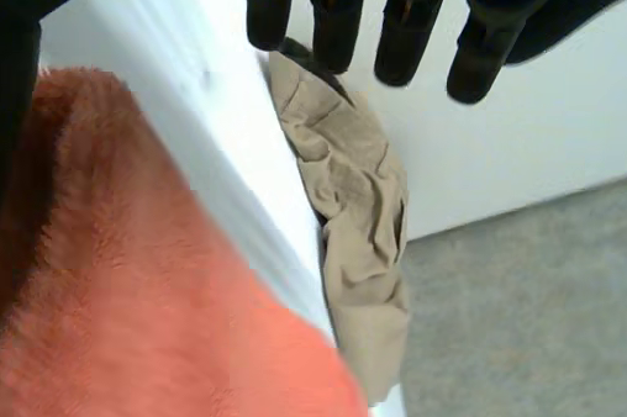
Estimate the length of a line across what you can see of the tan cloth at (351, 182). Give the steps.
True size: about 35.2 cm
Edges: (325, 83), (399, 365)
Size in the image = sqrt((399 - 325)^2 + (365 - 83)^2) = 292 px
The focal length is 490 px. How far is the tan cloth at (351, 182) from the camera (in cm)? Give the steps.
Distance = focal length * true size / size in the image = 490 * 35.2 / 292 = 59.1 cm
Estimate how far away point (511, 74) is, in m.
0.653
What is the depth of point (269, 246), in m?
0.385
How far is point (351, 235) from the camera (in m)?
0.556
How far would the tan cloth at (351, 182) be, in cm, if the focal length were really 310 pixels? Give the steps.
Distance = focal length * true size / size in the image = 310 * 35.2 / 292 = 37.4 cm
